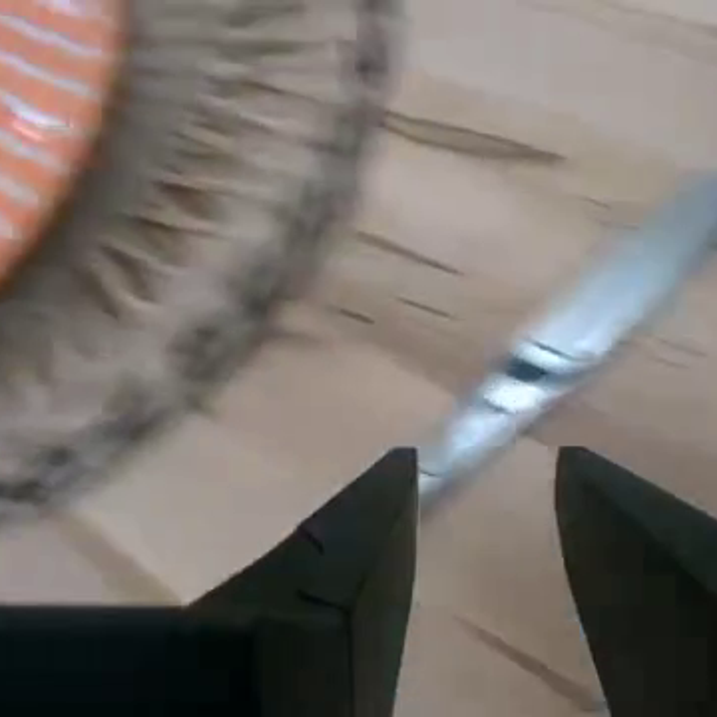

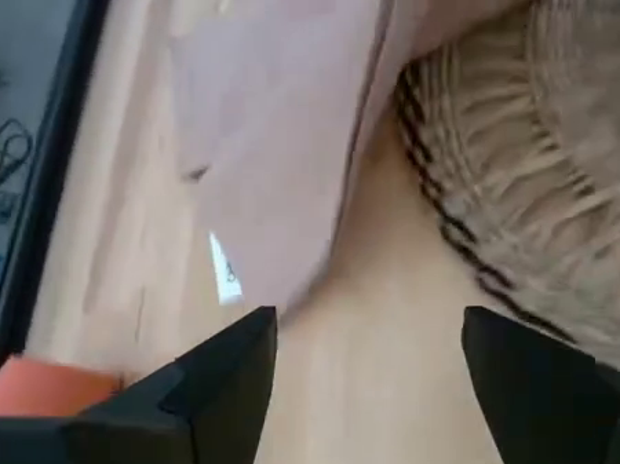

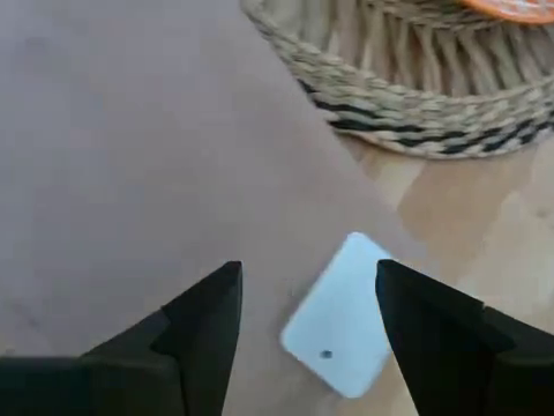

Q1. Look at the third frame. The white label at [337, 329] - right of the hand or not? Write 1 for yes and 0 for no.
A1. 1

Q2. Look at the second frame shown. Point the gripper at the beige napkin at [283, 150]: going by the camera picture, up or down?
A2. up

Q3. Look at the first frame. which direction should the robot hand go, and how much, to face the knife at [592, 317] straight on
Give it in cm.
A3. right 3.1 cm, up 0.8 cm

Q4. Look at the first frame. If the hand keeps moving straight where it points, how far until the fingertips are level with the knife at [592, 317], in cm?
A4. 6.2 cm

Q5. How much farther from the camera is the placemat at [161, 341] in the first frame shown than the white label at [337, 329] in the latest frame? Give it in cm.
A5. 4.9 cm

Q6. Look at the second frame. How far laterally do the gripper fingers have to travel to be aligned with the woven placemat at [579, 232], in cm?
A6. right 9.0 cm

